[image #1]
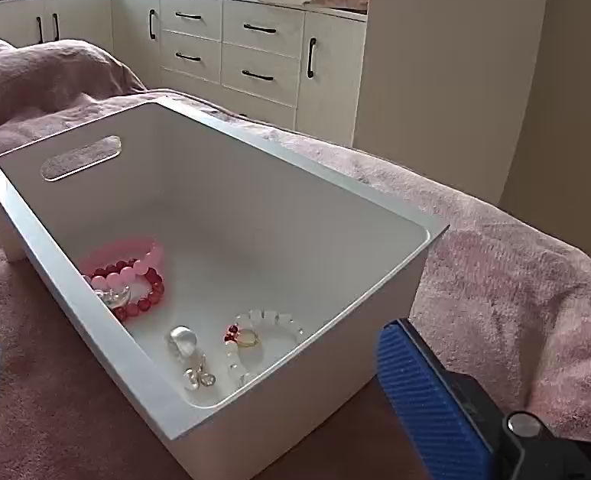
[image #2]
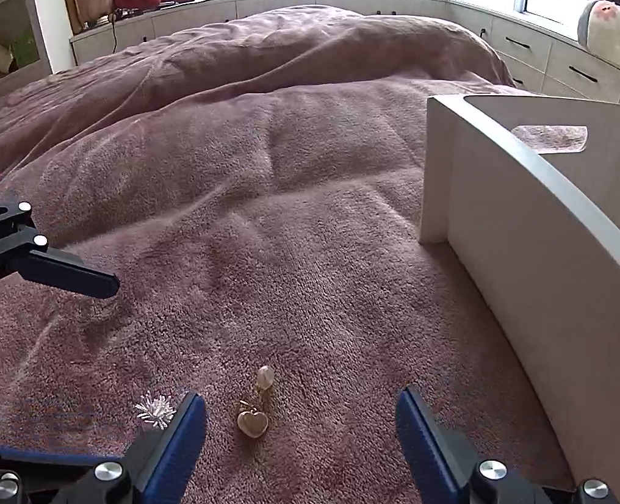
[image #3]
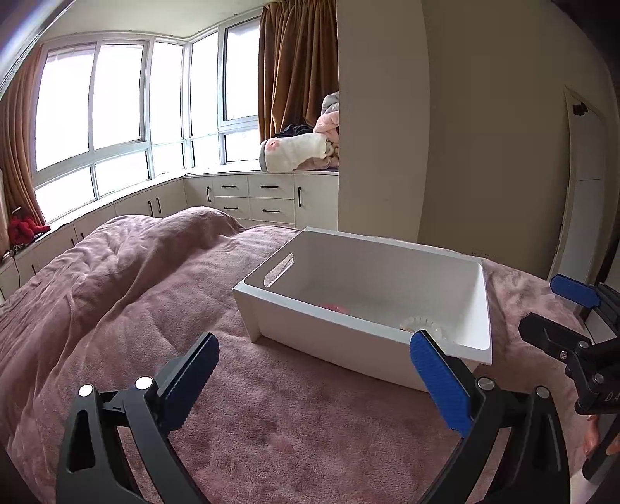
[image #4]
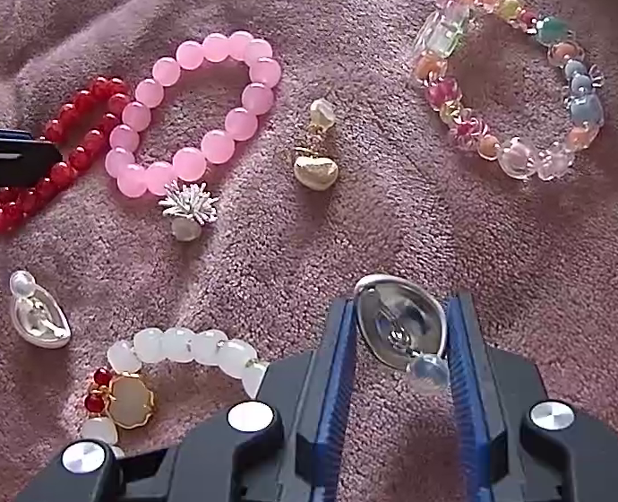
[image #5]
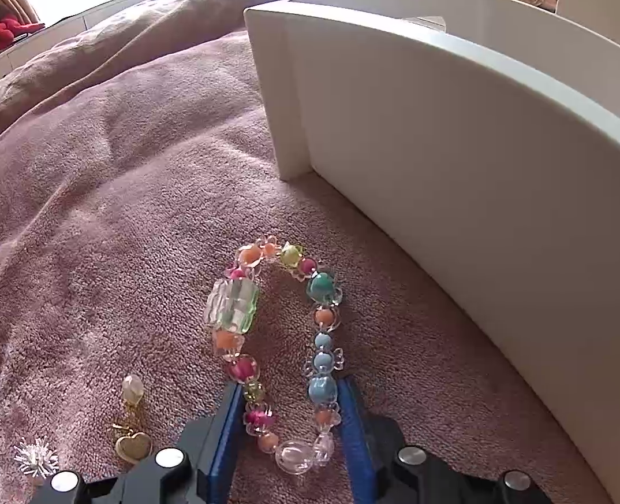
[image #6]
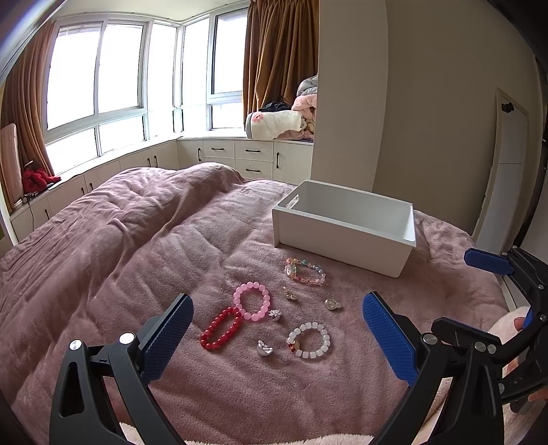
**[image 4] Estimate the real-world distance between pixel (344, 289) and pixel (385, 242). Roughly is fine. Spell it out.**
two centimetres

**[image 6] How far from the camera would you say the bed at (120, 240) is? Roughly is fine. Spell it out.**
forty centimetres

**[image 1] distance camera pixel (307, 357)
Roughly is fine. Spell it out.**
twenty centimetres

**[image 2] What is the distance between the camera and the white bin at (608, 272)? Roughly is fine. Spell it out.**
nine centimetres

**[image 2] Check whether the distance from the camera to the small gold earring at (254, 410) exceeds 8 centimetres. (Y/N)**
Y

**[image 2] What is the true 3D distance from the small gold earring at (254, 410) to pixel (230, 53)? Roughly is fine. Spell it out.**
forty-two centimetres

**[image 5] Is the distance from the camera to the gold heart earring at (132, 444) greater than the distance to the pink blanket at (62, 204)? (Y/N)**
N

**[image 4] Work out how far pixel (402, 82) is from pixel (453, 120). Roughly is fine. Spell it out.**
three centimetres

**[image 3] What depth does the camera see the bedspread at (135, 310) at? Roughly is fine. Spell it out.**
thirty-three centimetres

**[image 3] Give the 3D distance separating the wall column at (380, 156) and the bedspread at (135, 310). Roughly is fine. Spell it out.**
ninety-eight centimetres

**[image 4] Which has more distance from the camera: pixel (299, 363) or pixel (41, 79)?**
pixel (41, 79)

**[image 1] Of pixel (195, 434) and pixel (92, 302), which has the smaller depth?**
pixel (195, 434)

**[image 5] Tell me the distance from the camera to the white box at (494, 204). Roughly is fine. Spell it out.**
nine centimetres

